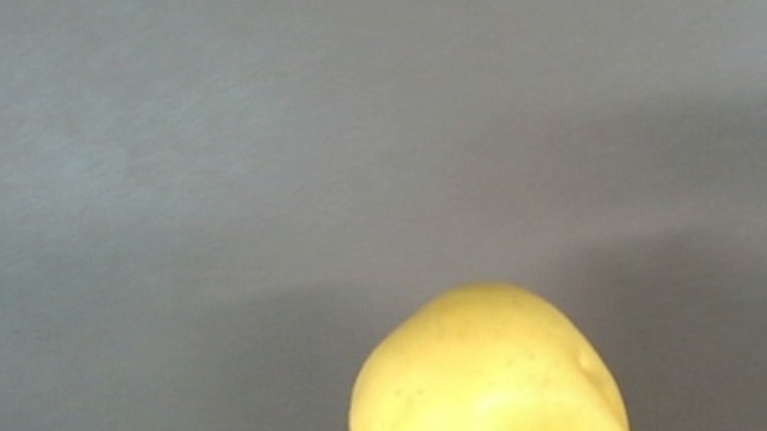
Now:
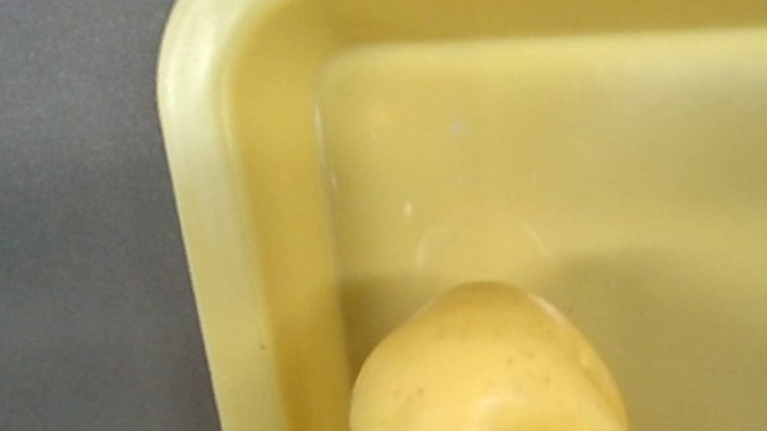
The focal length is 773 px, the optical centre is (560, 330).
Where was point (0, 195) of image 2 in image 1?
out of view
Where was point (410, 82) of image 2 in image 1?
out of view
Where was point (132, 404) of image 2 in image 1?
out of view
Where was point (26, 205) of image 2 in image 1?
out of view
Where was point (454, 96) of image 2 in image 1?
out of view
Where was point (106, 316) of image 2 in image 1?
out of view
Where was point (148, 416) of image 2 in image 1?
out of view
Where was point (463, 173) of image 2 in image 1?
out of view
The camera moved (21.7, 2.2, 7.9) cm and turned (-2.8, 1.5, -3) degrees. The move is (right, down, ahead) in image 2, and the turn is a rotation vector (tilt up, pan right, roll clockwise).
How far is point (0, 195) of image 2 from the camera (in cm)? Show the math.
Same point in image 1: out of view, so can't triangulate
Estimated depth ~ 18.0 cm
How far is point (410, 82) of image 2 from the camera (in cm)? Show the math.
Same point in image 1: out of view, so can't triangulate
Estimated depth ~ 18.1 cm
